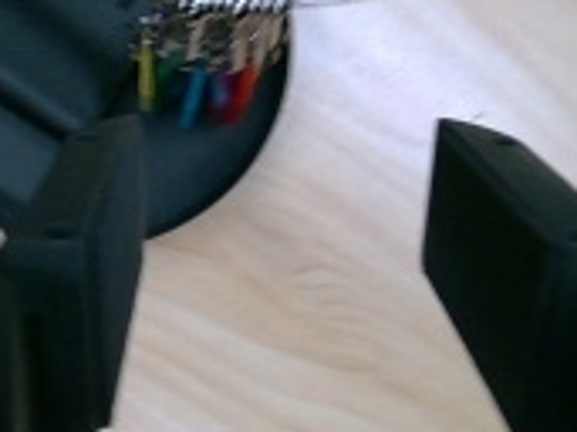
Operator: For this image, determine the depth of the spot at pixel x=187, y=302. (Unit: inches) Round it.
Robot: 12 in or so.
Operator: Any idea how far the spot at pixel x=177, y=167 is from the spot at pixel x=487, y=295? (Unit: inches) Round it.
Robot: Around 9 in, point to point.
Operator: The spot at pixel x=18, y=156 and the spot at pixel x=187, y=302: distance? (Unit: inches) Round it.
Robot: 4 in or so.
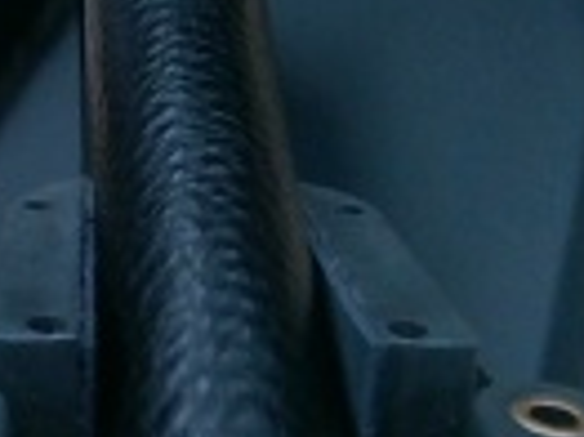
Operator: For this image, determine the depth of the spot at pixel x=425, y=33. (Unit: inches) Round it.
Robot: 9 in or so.
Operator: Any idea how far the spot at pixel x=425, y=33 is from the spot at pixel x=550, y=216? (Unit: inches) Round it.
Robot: Around 2 in, point to point.
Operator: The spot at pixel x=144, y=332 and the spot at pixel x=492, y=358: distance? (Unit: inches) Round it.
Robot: 4 in or so.
